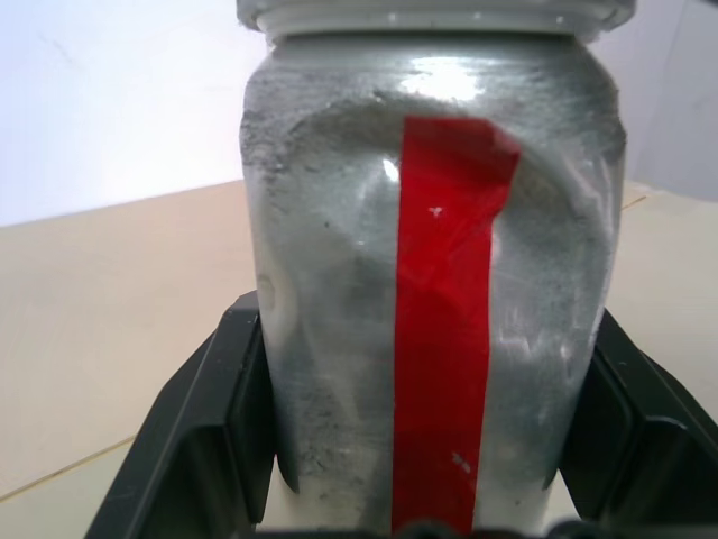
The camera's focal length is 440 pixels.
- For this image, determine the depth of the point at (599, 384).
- Roughly 6.4 centimetres
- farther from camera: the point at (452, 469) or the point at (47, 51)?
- The point at (47, 51)
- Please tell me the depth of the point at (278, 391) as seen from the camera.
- Roughly 6.6 centimetres
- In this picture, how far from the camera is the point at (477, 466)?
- Roughly 6.3 centimetres
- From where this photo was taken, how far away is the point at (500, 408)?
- Roughly 6.0 centimetres
